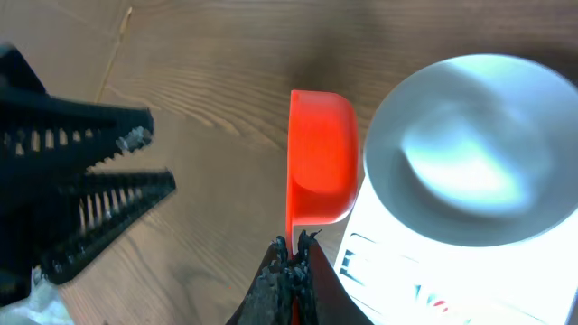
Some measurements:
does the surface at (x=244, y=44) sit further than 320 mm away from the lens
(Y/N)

Y.

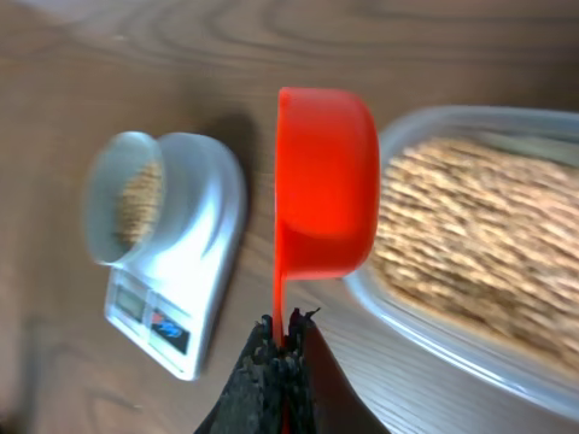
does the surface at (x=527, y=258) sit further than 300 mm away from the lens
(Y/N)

N.

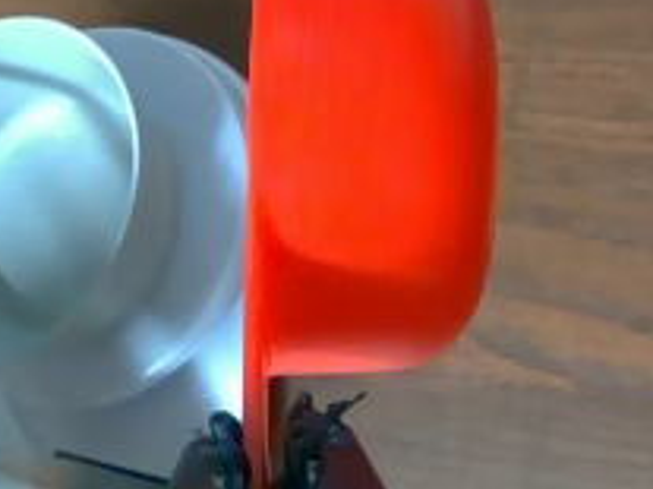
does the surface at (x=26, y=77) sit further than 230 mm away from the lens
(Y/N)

Y.

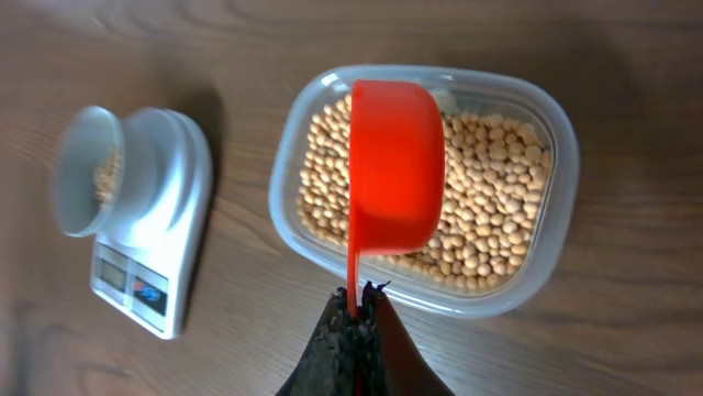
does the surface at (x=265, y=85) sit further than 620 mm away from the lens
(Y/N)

N.

